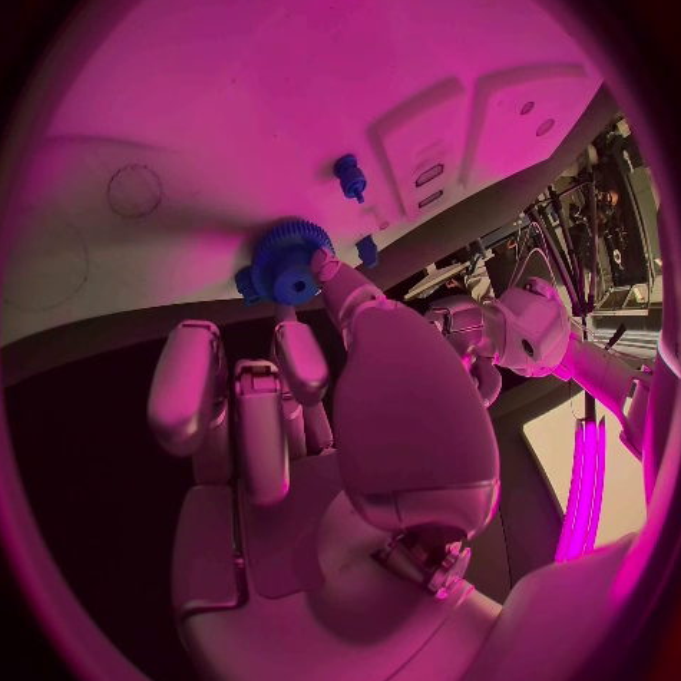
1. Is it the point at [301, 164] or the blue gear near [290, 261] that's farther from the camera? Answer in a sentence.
Of the two, the point at [301, 164] and the blue gear near [290, 261], the farther is the blue gear near [290, 261].
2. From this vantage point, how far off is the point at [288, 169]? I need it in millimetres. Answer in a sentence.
The distance between the lens and the point at [288, 169] is 78 mm.
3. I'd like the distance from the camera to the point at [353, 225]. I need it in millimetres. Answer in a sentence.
Measured from the camera, the point at [353, 225] is 159 mm away.
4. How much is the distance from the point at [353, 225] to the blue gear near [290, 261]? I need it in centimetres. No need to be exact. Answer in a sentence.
A string stretched from the point at [353, 225] to the blue gear near [290, 261] would measure 7 cm.
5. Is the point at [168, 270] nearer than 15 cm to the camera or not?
Yes.
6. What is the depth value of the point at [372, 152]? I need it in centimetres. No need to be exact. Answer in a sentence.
Along the camera's viewing axis, the point at [372, 152] is 9 cm out.
